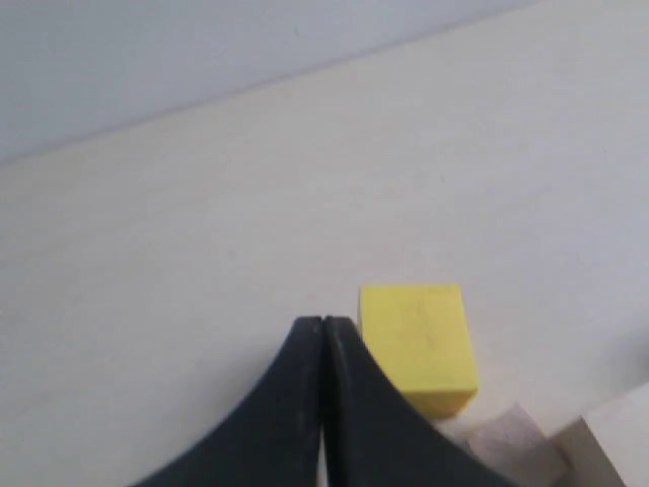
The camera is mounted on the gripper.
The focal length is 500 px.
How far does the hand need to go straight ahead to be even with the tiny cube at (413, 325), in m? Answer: 0.141
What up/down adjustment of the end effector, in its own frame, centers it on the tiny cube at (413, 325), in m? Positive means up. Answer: -0.081
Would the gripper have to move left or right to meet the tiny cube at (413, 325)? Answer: right
